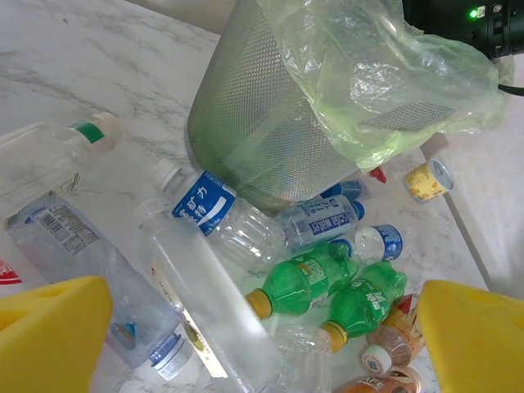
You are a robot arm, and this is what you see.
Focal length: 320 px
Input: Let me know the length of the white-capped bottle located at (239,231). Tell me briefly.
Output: Around 171 millimeters long.
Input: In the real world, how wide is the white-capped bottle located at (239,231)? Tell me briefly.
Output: Looks like 55 millimeters.
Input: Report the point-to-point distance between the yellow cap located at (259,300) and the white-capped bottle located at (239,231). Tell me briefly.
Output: approx 74 millimeters
